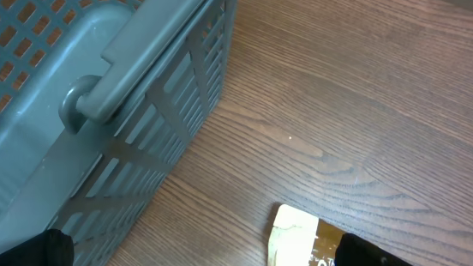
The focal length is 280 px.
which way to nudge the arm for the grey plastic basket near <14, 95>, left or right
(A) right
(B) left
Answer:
(B)
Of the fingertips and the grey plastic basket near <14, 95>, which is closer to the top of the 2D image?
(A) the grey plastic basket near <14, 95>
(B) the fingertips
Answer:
(A)
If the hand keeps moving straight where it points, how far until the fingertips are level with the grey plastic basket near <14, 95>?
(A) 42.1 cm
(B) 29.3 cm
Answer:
(B)
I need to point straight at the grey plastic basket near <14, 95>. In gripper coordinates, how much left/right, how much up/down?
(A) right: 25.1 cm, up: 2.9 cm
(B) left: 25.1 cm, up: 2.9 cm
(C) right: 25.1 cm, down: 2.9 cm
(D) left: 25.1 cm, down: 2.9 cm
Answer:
(D)
